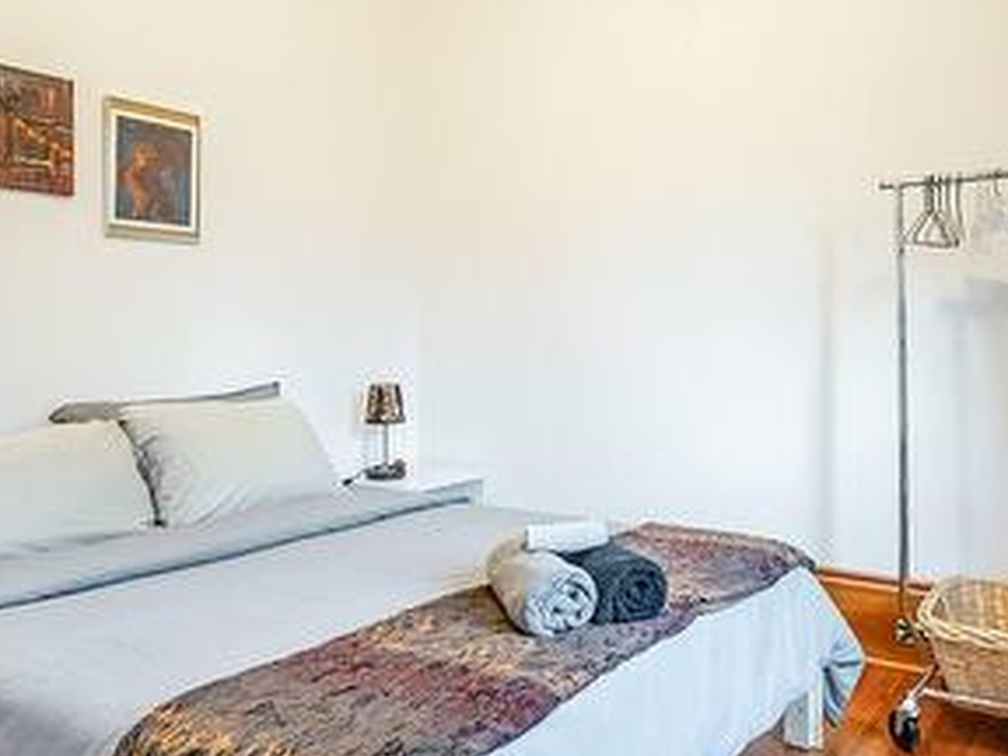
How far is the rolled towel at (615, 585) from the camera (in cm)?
174.2
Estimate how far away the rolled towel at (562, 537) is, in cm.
193.0
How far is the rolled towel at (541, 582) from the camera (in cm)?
167.0
